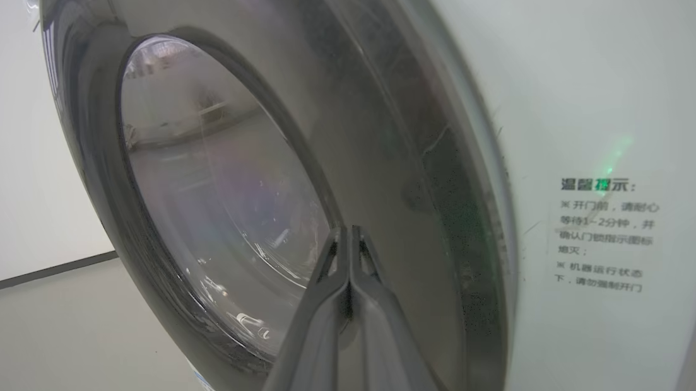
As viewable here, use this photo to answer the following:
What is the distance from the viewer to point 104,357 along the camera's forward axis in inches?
31.49

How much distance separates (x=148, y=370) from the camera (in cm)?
74.8

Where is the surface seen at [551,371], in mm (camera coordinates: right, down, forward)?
(95, 83, 148)

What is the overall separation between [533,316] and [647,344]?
0.130ft

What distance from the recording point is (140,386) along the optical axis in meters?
0.71

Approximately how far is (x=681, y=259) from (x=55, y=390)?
1.16 metres

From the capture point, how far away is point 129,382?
72.3 centimetres

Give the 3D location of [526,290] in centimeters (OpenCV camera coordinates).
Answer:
(7.9, 4.2, 14.0)

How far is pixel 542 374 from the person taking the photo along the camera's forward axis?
0.15 metres

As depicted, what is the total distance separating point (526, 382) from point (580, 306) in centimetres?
6.4

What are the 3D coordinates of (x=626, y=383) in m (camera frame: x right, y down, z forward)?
(0.112, 0.076, 0.125)

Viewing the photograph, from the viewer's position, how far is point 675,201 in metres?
0.09

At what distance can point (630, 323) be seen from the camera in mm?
115

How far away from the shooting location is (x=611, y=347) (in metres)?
0.12

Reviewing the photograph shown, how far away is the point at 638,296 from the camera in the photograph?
0.11 m
